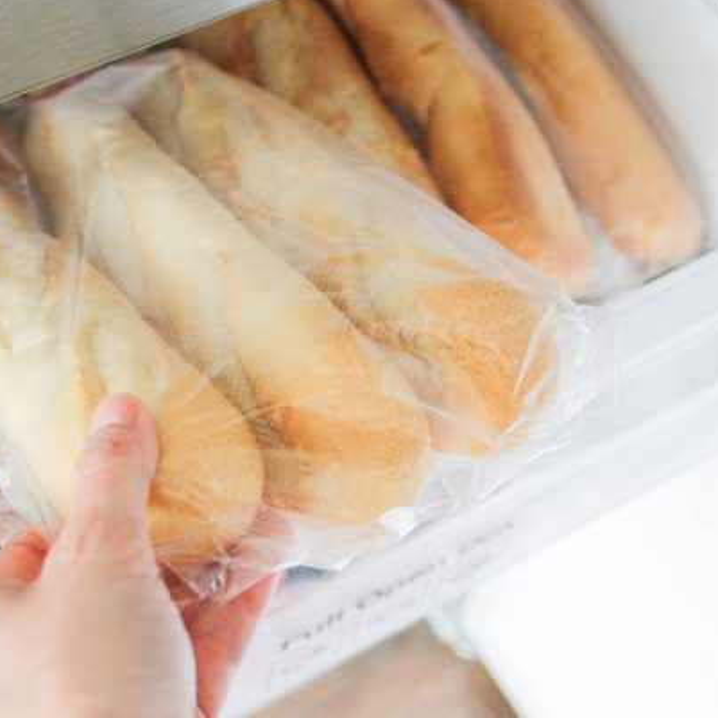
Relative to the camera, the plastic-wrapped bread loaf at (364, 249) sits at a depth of 0.528 m.
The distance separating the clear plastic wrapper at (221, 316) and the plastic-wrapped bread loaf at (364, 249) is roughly 0.060 m.
